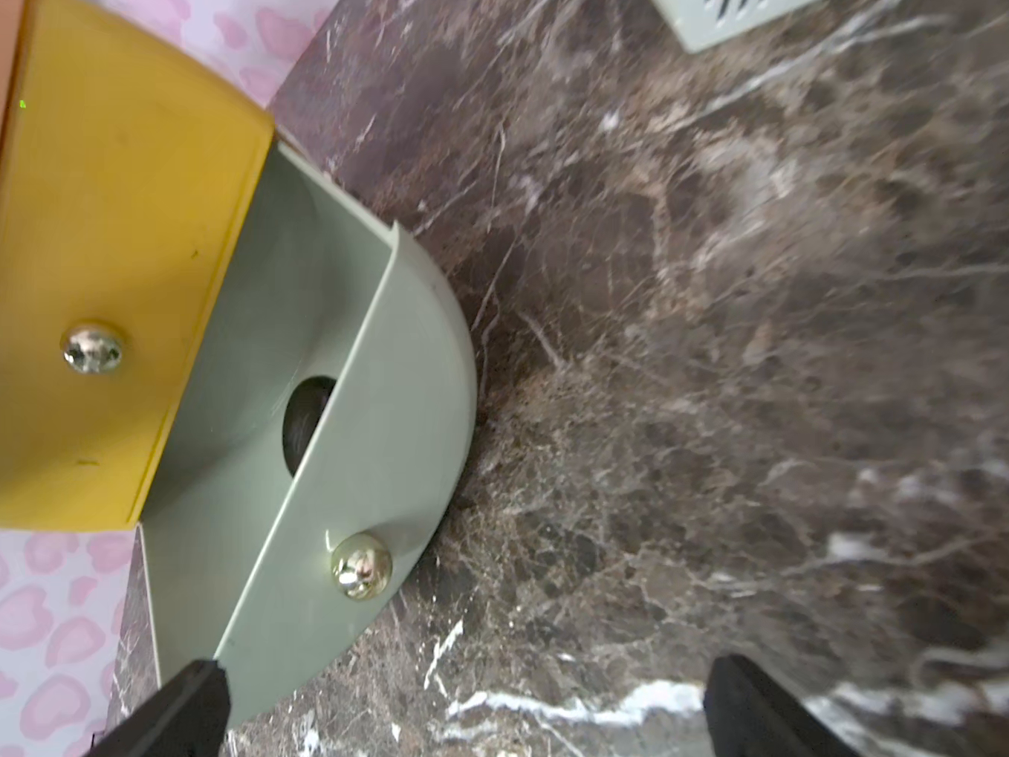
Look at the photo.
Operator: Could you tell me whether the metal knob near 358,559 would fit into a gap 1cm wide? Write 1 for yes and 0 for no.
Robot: 0
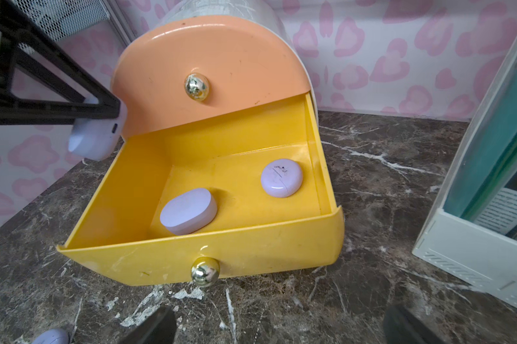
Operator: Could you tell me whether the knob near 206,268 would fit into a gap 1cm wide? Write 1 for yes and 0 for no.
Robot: 0
